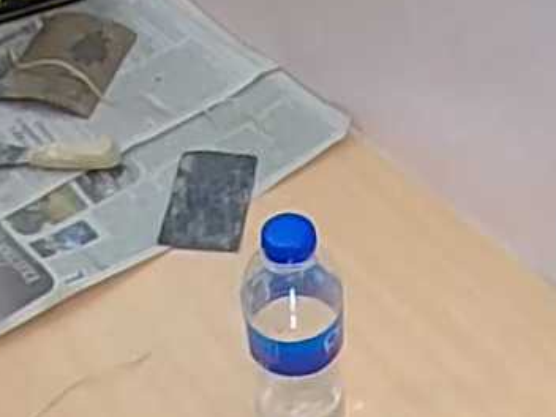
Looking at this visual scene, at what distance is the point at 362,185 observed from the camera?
819 millimetres

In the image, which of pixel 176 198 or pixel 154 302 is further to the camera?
pixel 176 198

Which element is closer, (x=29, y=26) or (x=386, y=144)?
(x=386, y=144)

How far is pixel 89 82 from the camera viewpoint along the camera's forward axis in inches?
35.40

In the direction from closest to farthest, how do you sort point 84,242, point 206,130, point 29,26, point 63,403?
point 63,403 < point 84,242 < point 206,130 < point 29,26

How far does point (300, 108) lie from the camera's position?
0.873 meters

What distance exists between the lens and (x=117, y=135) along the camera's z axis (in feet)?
2.847

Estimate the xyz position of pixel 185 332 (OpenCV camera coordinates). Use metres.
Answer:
(-0.069, 0.093, 0.718)

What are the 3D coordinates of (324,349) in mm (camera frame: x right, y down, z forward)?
(28, 84, 560)

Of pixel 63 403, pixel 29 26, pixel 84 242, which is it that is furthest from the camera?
pixel 29 26

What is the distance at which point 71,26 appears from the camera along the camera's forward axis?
0.960 metres

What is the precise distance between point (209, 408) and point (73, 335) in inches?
4.79

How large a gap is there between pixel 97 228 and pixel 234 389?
200 mm

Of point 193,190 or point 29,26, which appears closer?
point 193,190

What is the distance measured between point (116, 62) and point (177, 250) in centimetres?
25.2

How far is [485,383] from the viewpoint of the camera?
2.265 ft

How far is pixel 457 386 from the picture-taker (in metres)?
0.690

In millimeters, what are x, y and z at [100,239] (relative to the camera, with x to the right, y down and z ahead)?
(-148, 25, 788)

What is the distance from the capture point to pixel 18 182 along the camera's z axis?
0.839 m

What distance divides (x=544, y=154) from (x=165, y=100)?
38.8cm

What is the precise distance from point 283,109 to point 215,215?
5.45 inches

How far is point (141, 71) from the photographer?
935 millimetres

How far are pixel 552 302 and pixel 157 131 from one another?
39.1cm
